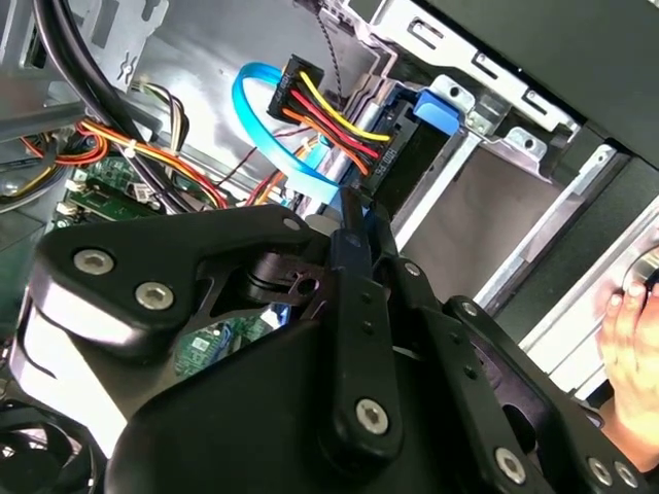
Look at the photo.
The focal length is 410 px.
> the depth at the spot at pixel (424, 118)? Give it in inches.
approx. 5.8 inches
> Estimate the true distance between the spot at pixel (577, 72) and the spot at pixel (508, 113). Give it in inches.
approx. 1.0 inches
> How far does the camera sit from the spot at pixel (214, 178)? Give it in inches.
approx. 12.5 inches
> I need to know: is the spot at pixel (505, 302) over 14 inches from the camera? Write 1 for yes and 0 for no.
0
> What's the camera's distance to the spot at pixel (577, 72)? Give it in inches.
approx. 5.1 inches
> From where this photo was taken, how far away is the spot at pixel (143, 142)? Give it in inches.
approx. 8.4 inches
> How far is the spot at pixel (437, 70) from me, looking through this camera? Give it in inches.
approx. 6.0 inches
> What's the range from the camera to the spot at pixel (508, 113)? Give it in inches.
approx. 5.9 inches
